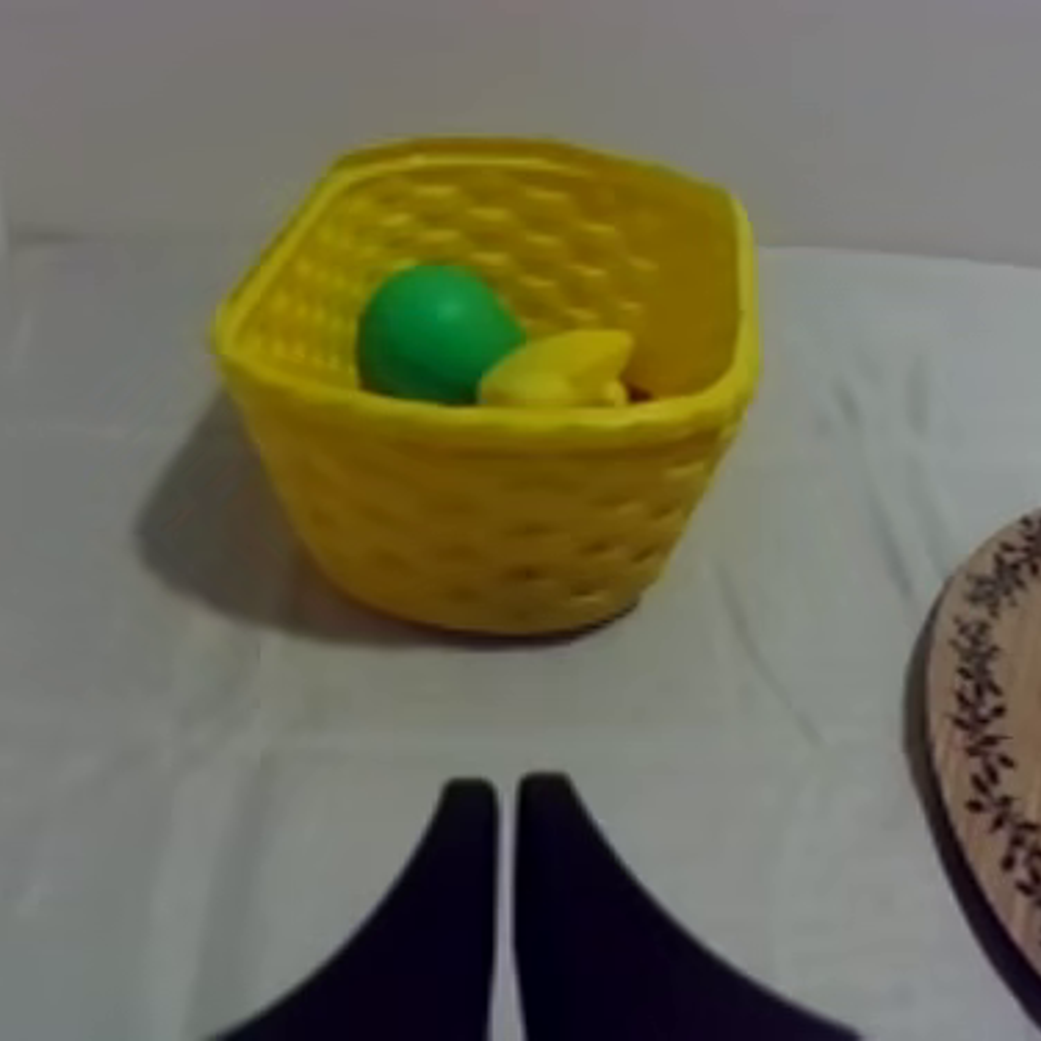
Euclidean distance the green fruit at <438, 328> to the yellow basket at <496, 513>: 12 centimeters
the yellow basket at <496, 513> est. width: 17 centimeters
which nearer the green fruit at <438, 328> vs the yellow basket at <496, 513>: the yellow basket
